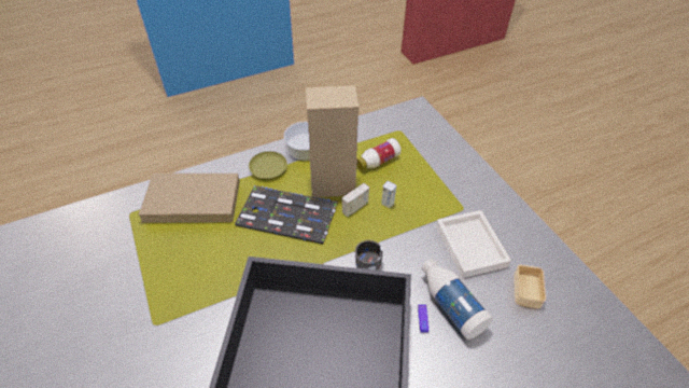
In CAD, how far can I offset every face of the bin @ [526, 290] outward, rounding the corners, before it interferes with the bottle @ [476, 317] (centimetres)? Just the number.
8

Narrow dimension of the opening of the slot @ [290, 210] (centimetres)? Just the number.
3

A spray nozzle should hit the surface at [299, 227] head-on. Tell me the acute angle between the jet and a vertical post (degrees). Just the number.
0

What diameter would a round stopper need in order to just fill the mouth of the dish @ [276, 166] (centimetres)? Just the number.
9

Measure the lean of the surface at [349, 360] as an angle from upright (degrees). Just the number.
90

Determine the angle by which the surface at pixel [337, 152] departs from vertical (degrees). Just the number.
0

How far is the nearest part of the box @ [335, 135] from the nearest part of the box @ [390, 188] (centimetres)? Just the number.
6

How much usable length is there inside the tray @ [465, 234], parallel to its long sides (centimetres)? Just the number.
12

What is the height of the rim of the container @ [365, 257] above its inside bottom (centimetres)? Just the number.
3

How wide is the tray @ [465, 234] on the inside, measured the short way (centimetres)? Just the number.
9

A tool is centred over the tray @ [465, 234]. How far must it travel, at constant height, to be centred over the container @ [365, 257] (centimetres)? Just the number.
21

